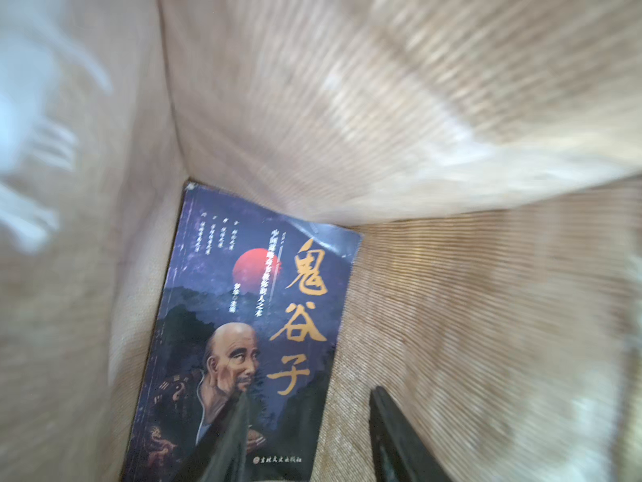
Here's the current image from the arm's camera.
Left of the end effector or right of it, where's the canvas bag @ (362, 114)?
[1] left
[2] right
2
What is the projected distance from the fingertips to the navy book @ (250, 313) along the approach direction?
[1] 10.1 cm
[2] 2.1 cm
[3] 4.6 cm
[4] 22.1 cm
1
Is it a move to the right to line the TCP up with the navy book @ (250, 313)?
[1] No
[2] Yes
1
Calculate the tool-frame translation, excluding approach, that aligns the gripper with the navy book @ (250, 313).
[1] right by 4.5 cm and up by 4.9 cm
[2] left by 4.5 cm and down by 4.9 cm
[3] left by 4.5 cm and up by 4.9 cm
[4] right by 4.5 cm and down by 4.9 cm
2
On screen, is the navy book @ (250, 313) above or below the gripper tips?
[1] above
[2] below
1
